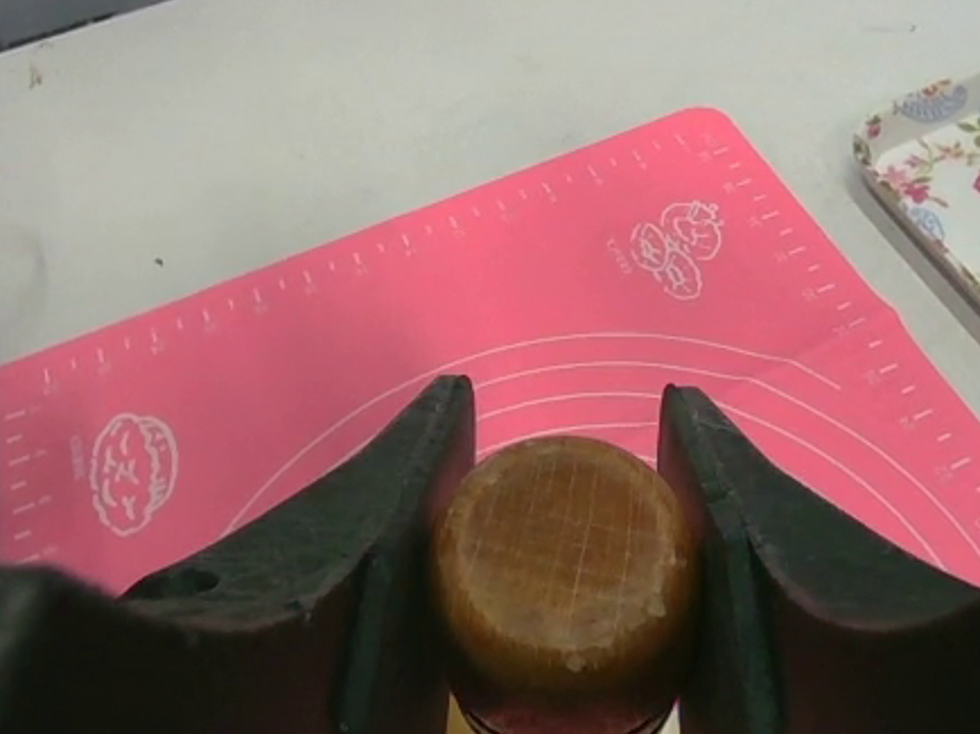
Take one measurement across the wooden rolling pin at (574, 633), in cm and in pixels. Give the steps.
True size ≈ 2.2 cm
Edges: (448, 633), (692, 633)
Apparent size = 692 - 448 = 244 px
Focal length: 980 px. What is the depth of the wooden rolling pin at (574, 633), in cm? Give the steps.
Depth = focal length · true size / apparent size = 980 · 2.2 / 244 = 8.8 cm
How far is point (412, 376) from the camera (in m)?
0.337
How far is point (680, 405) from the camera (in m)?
0.136
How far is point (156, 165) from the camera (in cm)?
41.2
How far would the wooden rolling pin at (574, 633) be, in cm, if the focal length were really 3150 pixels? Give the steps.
Depth = focal length · true size / apparent size = 3150 · 2.2 / 244 = 28.4 cm
